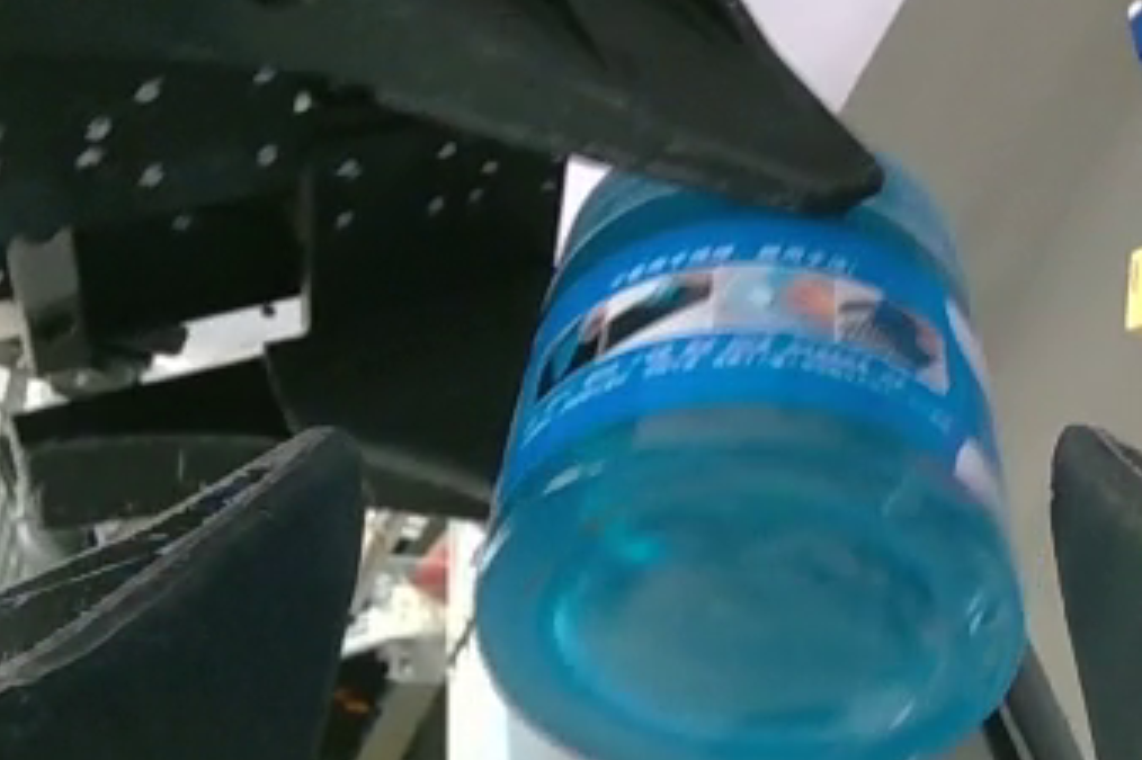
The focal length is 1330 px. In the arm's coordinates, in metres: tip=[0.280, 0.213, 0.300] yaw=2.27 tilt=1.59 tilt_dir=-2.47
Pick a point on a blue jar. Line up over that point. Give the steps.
Blue jar: at (751, 572)
Spot straight below the gripper: (706, 450)
Error right in the image ~ -0.005 m, after correcting for the viewing angle (in raw pixels, the point is right of the landing spot)
Error up in the image ~ -0.010 m
Image right, in the arm's axes = (cos(yaw), sin(yaw)) = (cos(2.27), sin(2.27)) = (-0.644, 0.765)
Image up, in the arm's axes = (-sin(yaw), cos(yaw)) = (-0.765, -0.644)
Move = error right * image right + error up * image up = -0.005 * (-0.644, 0.765) + (-0.010) * (-0.765, -0.644) = (0.011, 0.003) m
Target = tip + move = (0.280, 0.213) + (0.011, 0.003) = (0.291, 0.216) m
Distance to move = sqrt(0.011**2 + 0.003**2) = 0.011 m
Lined up before the move (within 0.02 m)? 0.011 < 0.02, so yes
